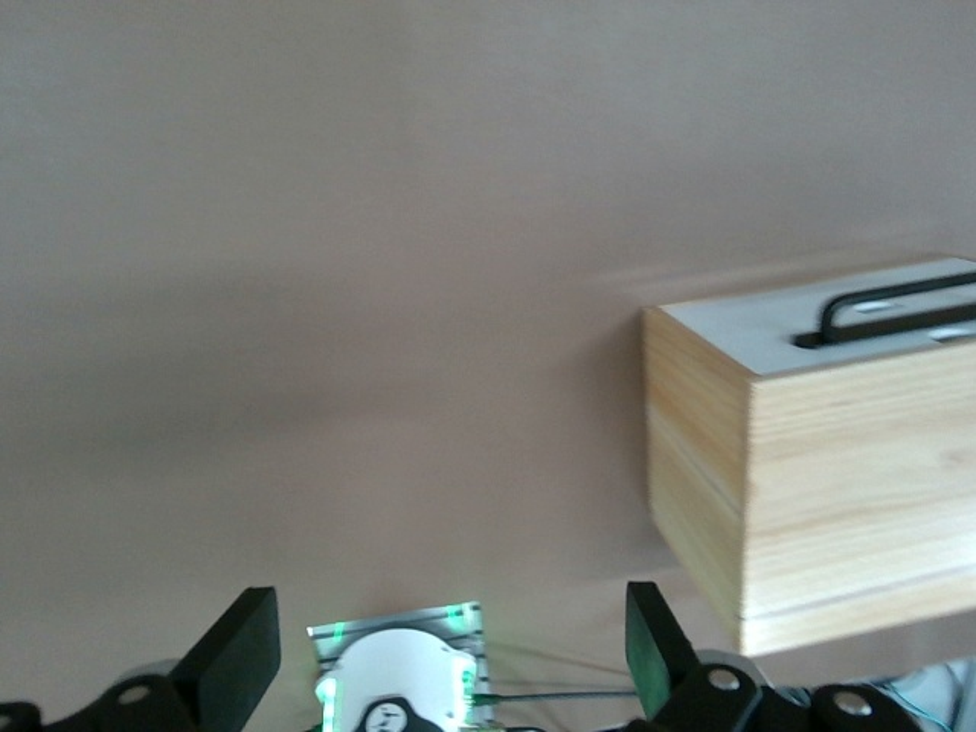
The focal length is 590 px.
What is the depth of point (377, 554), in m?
0.650
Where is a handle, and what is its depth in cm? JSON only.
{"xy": [892, 302], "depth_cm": 50.0}
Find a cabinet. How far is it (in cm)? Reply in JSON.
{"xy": [824, 488], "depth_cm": 44.6}
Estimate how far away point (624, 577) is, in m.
0.714
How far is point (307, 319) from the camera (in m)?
0.544
